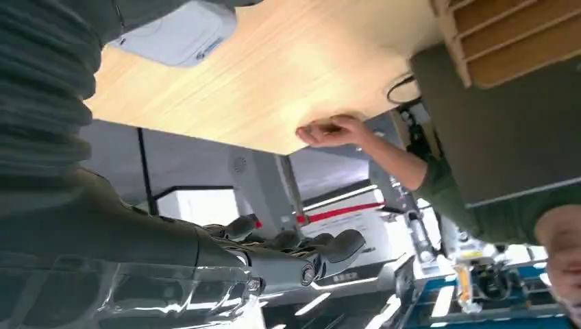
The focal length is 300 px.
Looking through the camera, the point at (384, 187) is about 2.94 m away.
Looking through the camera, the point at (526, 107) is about 0.31 m away.
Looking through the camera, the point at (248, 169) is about 1.55 m away.
